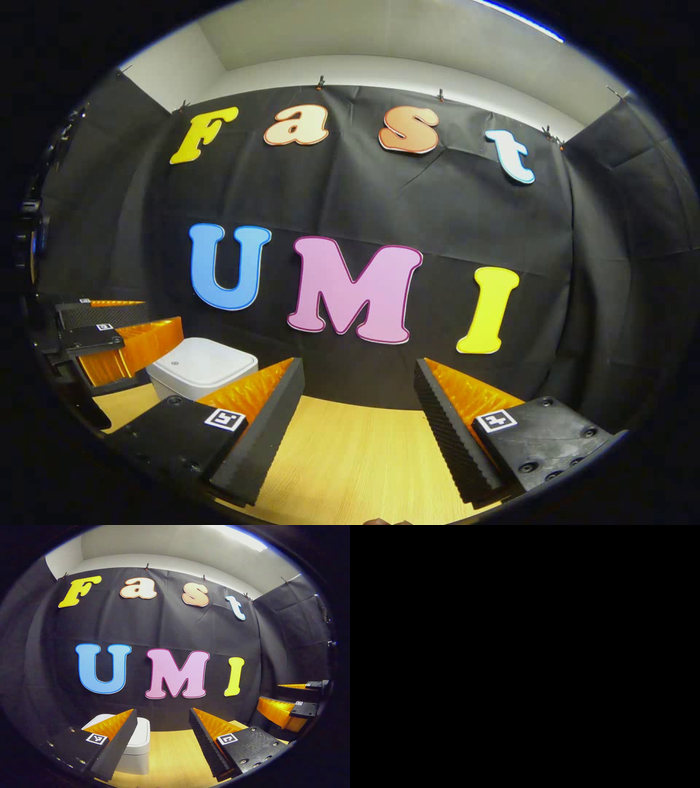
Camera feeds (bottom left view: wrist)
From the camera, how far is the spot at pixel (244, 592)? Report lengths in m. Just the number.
0.857
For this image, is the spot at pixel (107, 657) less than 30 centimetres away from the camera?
no
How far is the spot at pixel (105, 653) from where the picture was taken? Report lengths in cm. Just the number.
53.8
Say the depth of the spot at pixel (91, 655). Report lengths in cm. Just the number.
51.1
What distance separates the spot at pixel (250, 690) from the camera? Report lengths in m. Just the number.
0.748
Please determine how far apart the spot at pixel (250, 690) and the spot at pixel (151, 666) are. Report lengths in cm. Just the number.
77.8
